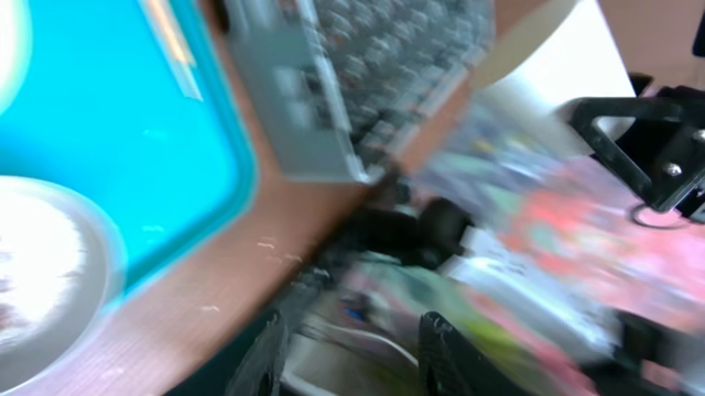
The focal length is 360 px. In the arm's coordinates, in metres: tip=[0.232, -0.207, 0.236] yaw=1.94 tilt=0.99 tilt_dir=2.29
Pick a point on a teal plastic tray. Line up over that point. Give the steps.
Teal plastic tray: at (111, 133)
Spot straight below the gripper: (58, 215)
Error right in the picture ≈ 0.042 m
Error up in the picture ≈ 0.051 m
Picture right, in the arm's axes = (cos(yaw), sin(yaw)) = (cos(1.94), sin(1.94)) = (-0.361, 0.933)
Picture up, in the arm's axes = (-sin(yaw), cos(yaw)) = (-0.933, -0.361)
Move = error right × picture right + error up × picture up = 0.042 × (-0.361, 0.933) + 0.051 × (-0.933, -0.361) = (-0.063, 0.021) m
New position = tip + move = (0.232, -0.207) + (-0.063, 0.021) = (0.169, -0.186) m
Distance to move = √((-0.063)² + 0.021²) = 0.066 m
Lined up before the move (within 0.02 m)? 0.066 ≥ 0.02, so no
